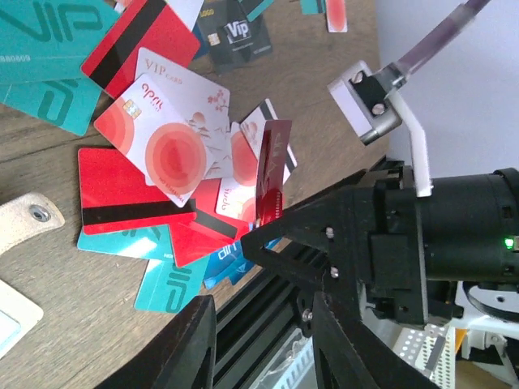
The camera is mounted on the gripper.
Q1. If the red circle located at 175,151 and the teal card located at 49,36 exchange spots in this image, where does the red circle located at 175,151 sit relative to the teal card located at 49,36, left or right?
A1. Left.

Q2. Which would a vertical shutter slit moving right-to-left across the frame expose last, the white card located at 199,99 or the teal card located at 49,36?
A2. The teal card.

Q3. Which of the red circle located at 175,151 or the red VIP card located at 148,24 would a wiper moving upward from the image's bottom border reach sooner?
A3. The red circle.

